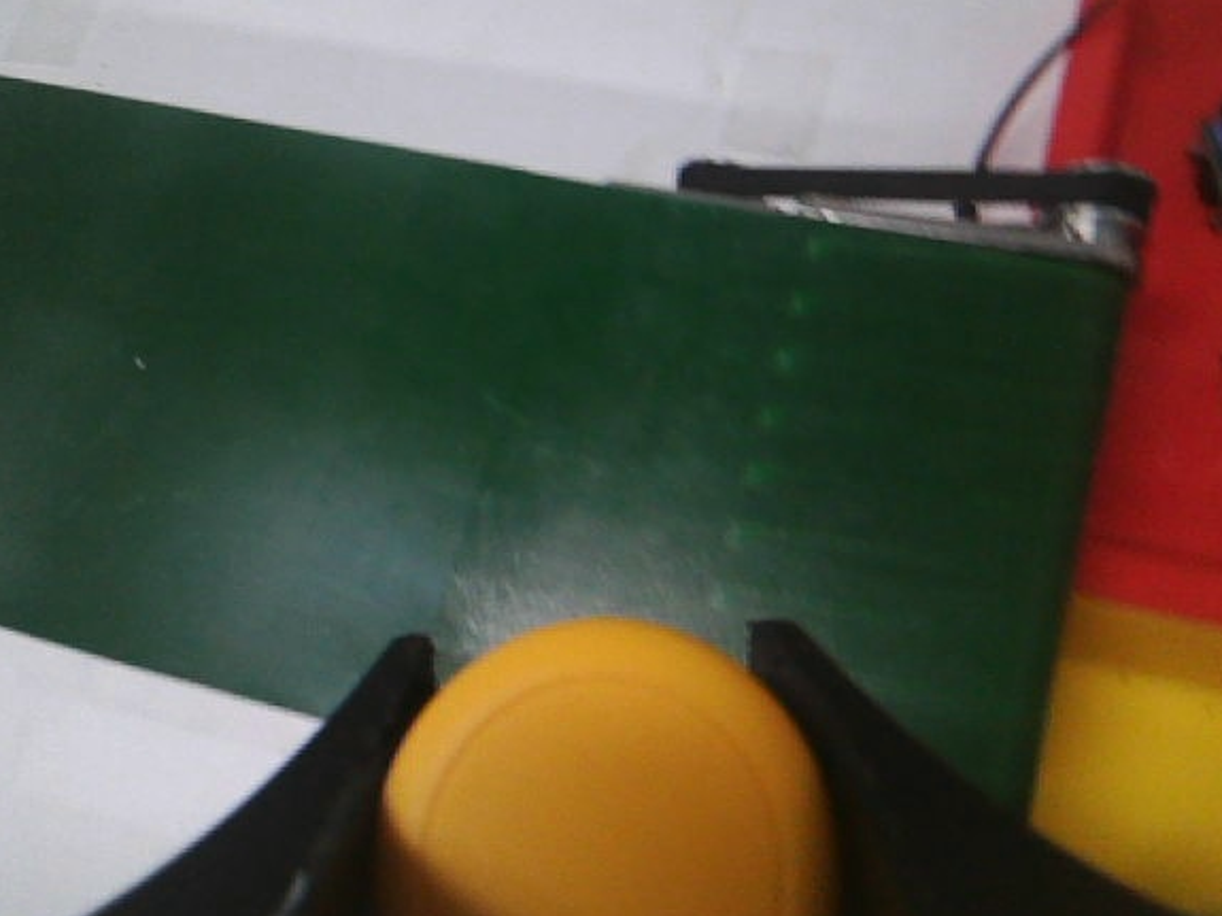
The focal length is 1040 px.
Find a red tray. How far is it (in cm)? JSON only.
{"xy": [1178, 523], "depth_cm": 28.4}
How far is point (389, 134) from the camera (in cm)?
36.4
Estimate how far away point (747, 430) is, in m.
0.24
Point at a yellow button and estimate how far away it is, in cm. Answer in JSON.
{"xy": [602, 795], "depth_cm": 8.2}
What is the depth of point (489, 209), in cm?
26.8
